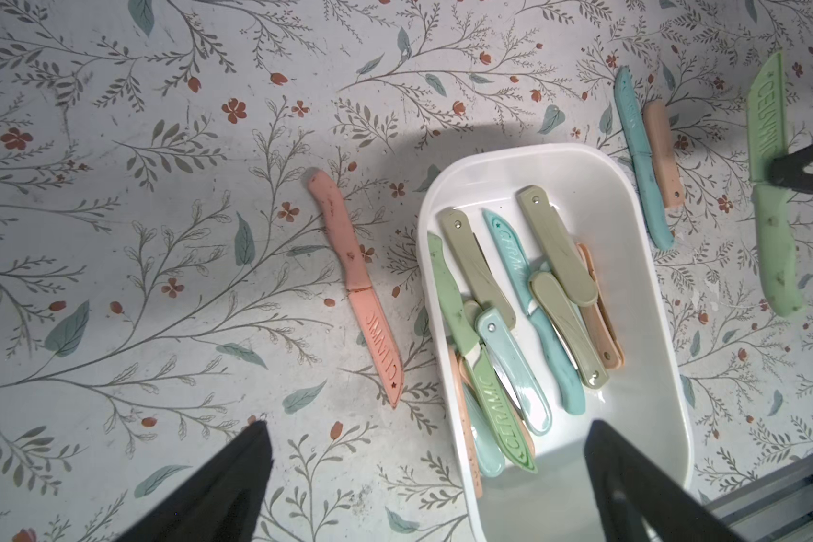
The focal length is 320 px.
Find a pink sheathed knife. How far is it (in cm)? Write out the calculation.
Position in the image: (338, 227)
Endpoints: (317, 169), (400, 395)
Apparent size = √((400 - 317)² + (395 - 169)²) = 241 px
Physical size ≈ 16.7 cm
Distance from the camera = focal length · physical size / apparent size = 320 · 16.7 / 241 = 22.2 cm
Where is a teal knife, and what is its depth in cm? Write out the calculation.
Position in the image: (626, 101)
Endpoints: (618, 69), (664, 250)
Apparent size = √((664 - 618)² + (250 - 69)²) = 187 px
Physical size ≈ 17.1 cm
Distance from the camera = focal length · physical size / apparent size = 320 · 17.1 / 187 = 29.3 cm
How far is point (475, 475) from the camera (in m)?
0.22
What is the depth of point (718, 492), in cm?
29.4
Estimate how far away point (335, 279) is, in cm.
23.9
